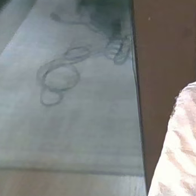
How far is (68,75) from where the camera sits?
0.593 m

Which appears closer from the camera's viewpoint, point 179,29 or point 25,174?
point 179,29

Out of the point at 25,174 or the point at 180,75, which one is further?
the point at 25,174

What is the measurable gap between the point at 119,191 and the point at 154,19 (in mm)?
453

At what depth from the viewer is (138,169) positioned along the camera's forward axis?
0.730 meters

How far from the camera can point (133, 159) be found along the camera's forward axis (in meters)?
0.708

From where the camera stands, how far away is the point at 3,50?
0.587 m

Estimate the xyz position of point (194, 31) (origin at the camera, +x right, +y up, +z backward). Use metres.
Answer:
(0.123, 0.086, -0.459)

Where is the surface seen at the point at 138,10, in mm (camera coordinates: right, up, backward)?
(51, 107, -458)

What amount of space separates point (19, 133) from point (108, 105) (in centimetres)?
19.4

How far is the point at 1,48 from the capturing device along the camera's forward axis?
0.586 m

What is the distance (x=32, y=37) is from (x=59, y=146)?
24.3 cm

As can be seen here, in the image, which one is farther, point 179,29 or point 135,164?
point 135,164

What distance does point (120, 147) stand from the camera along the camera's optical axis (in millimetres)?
689

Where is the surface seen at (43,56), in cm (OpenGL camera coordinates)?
(-7.8, 6.2, -57.7)

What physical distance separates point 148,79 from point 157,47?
0.057 m

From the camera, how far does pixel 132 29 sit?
481 millimetres

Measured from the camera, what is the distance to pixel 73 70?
58.4 centimetres

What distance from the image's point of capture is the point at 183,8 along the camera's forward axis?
1.452ft

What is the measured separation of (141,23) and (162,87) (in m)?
0.106

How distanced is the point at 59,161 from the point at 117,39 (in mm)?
331
